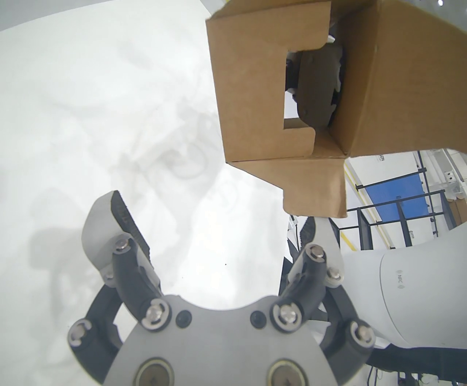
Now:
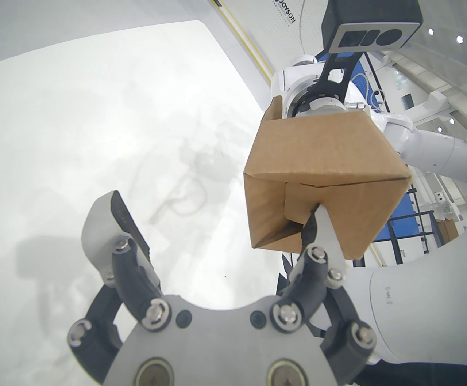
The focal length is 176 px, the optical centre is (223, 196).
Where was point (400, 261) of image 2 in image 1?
[409, 244]
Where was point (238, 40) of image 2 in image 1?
hidden
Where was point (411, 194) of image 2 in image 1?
[421, 174]
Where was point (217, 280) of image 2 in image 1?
[218, 269]
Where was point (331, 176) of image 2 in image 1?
moved
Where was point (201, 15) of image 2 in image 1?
out of view
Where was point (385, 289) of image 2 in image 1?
[397, 273]
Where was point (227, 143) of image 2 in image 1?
hidden
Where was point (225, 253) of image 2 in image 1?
[226, 240]
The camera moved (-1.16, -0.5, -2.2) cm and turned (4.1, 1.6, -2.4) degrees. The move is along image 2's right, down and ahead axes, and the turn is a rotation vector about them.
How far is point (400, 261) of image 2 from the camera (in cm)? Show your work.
Same point in image 1: (409, 244)
Lens distortion: too large to triangulate
Estimated depth ≈ 142.5 cm
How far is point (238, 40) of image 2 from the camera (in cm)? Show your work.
Same point in image 1: hidden, so can't triangulate
Estimated depth ≈ 225.8 cm
